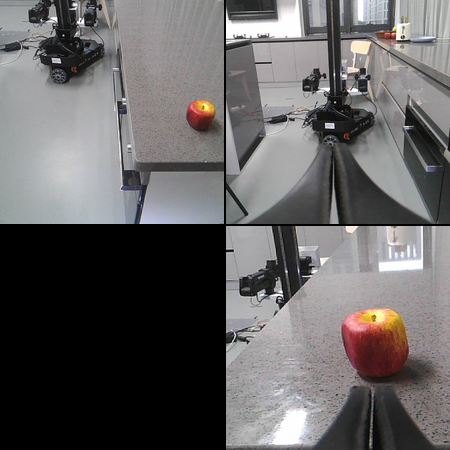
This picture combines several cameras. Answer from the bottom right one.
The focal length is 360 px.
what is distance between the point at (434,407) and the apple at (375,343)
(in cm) Going straight from the point at (434,407) to the apple at (375,343) covers 8.3 cm.
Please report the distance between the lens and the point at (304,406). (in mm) The estimated depth of the point at (304,406) from the camera is 352 mm.
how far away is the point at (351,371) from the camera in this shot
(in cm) Along the camera's viewing axis, the point at (351,371) is 40.8 cm out.
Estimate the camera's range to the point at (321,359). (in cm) The depth of the point at (321,359) is 44.5 cm.
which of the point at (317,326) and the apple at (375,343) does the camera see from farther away Out of the point at (317,326) and the apple at (375,343), the one further from the camera is the point at (317,326).
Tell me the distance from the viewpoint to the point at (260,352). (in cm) From the viewpoint of this photo, the point at (260,352) is 48.5 cm away.
